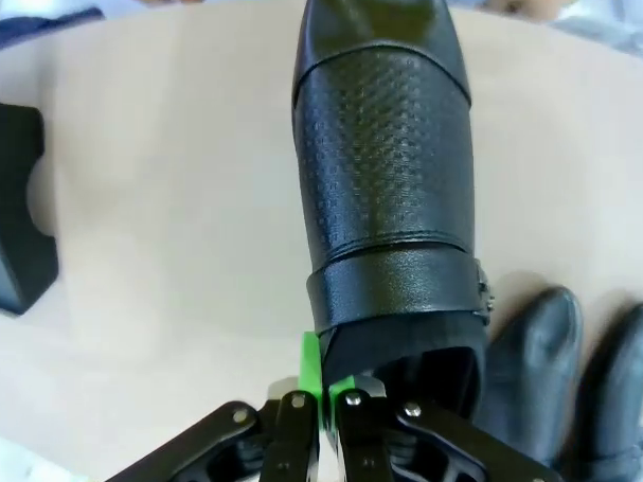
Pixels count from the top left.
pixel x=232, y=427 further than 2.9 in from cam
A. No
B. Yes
B.
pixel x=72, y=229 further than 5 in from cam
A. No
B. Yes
B.
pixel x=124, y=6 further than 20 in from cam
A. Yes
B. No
B.
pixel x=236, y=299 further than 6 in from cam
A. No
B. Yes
B.
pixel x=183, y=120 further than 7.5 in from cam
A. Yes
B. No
A.
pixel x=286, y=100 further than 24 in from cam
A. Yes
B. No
B.
